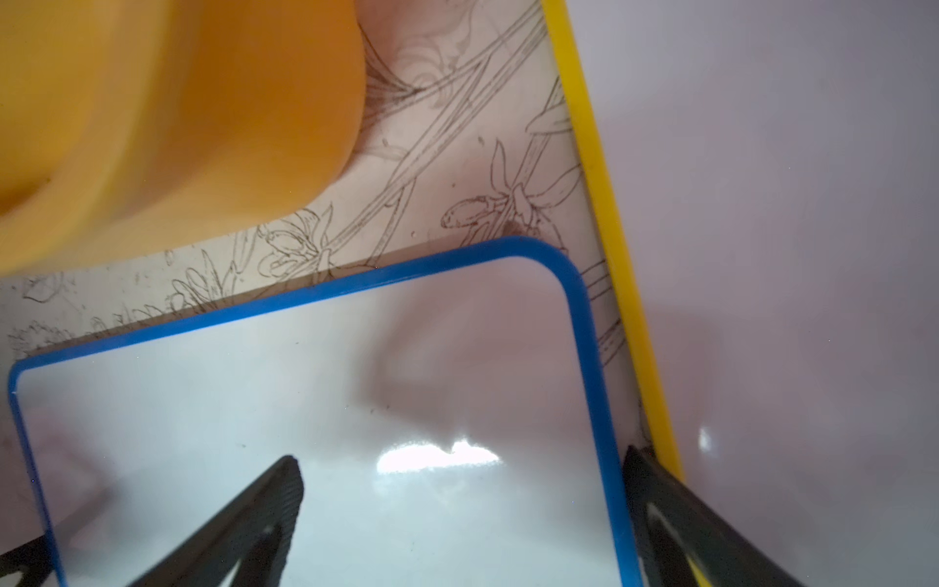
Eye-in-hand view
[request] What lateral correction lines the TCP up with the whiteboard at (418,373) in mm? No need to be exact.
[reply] left by 16
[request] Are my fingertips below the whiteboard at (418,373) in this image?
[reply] yes
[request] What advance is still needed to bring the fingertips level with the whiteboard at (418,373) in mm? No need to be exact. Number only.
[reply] 29
